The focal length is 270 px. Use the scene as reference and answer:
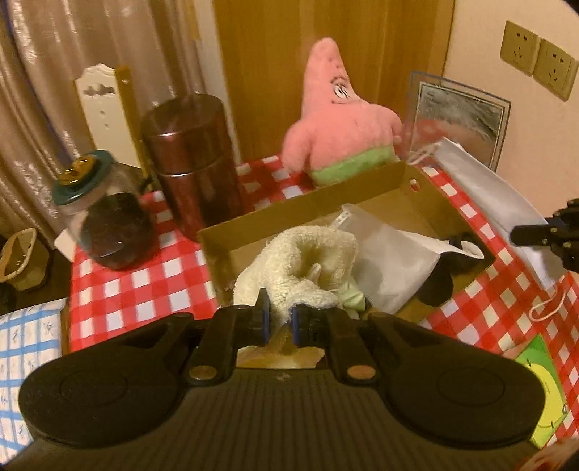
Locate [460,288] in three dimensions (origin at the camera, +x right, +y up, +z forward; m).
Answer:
(0.228, -0.076, 0.286)

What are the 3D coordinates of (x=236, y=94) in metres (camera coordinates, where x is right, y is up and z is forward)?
(-0.074, 0.217, 0.394)

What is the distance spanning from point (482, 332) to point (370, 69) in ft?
1.575

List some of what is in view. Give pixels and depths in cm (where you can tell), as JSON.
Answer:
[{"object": "glass jar", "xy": [109, 225]}, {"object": "white cloth", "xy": [391, 261], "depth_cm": 28.4}, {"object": "open cardboard box", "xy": [315, 203], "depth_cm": 37.5}, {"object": "brown canister", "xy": [192, 163], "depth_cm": 29.1}, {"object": "cream towel", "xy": [304, 261], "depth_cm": 17.1}, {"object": "red-checked cloth", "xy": [145, 286], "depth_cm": 34.8}]

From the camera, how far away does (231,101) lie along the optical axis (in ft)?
1.311

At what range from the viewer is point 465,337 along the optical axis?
0.887 feet

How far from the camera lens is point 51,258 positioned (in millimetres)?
1254

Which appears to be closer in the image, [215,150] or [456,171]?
[456,171]

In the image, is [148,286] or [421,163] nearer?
[148,286]

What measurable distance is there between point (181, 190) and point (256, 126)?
0.205 m

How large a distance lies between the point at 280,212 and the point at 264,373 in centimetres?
30.6

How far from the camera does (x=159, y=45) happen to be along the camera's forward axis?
84.9 centimetres

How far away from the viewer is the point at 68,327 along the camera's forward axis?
601 millimetres

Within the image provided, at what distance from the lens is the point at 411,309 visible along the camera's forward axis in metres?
0.296

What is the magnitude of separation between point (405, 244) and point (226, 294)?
0.213 metres

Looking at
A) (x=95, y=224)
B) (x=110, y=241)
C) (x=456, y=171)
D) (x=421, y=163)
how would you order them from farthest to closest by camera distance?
(x=421, y=163)
(x=110, y=241)
(x=95, y=224)
(x=456, y=171)

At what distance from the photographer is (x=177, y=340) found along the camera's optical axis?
72 mm

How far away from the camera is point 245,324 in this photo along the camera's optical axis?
0.095 m
